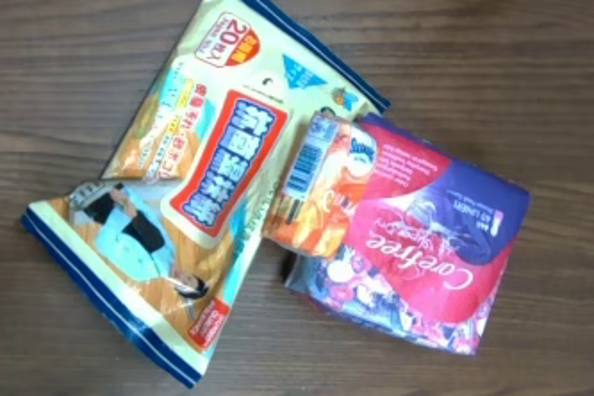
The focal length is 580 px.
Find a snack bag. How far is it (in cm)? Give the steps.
Location: (150, 234)
Edges: (101, 309), (317, 40)
Apparent size = √((317 - 101)² + (309 - 40)²) = 345 px
Physical size ≈ 21.6 cm
Distance = focal length · physical size / apparent size = 580 · 21.6 / 345 = 36.3 cm
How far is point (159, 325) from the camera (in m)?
0.332
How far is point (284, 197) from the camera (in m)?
0.317
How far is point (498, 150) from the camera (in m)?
0.432
